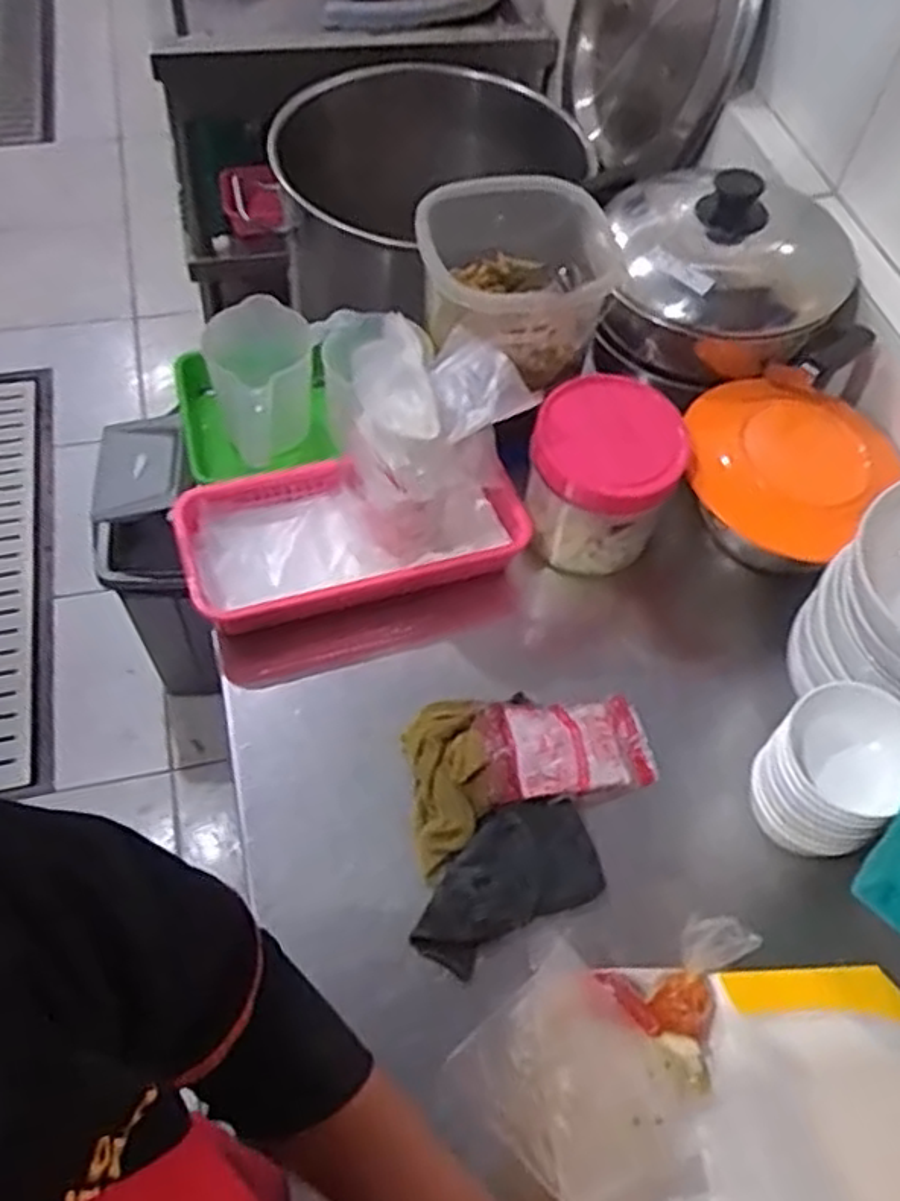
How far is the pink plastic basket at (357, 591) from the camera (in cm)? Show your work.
Edge pixels: (183, 575), (521, 498)
True span ~ 29.3 cm
Span in the image = sqrt((521 - 183)**2 + (575 - 498)**2) = 347 px
Focal length ~ 920 px
Distance from the camera = focal length * true span / span in the image = 920 * 29.3 / 347 = 77.7 cm
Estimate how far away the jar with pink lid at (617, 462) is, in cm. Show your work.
Edge pixels: (604, 374), (604, 576)
True span ~ 17.1 cm
Span in the image = 576 - 374 = 202 px
Distance from the camera = focal length * true span / span in the image = 920 * 17.1 / 202 = 77.9 cm
